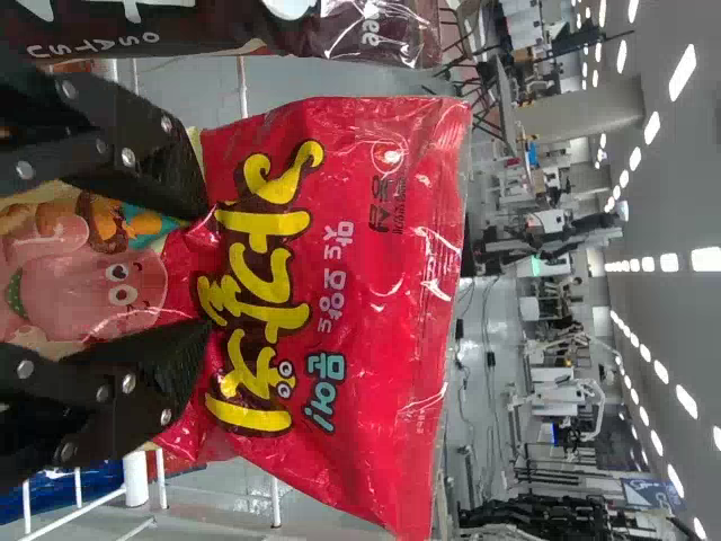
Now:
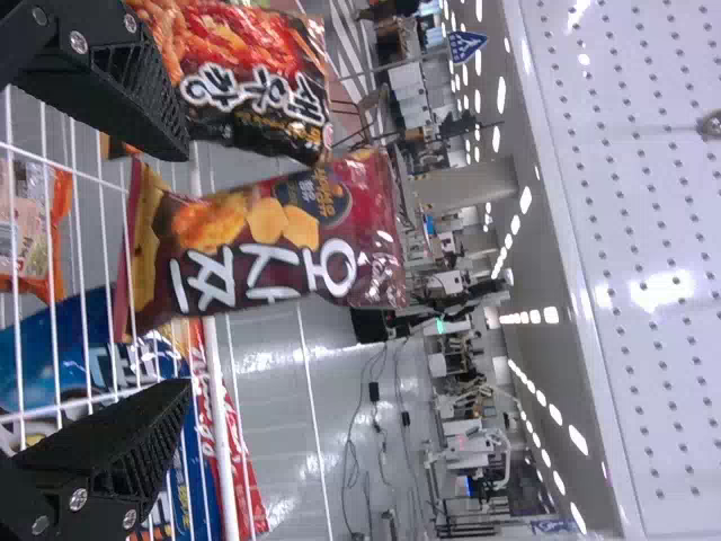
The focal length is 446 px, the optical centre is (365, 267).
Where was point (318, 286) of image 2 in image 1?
out of view
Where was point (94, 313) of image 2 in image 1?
out of view
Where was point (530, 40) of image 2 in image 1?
out of view
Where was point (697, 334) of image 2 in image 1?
out of view
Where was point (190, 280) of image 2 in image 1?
out of view
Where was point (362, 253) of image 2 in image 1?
out of view
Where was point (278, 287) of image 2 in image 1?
out of view
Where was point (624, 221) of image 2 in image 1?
out of view
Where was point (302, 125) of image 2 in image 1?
out of view
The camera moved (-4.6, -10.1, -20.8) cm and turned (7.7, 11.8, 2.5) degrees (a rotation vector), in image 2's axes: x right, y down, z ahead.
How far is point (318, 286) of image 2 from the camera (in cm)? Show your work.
Match in image 1: out of view, so can't triangulate
Estimated depth ≈ 37.3 cm
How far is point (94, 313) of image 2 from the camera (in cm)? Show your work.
Match in image 1: out of view, so can't triangulate
Estimated depth ≈ 38.3 cm
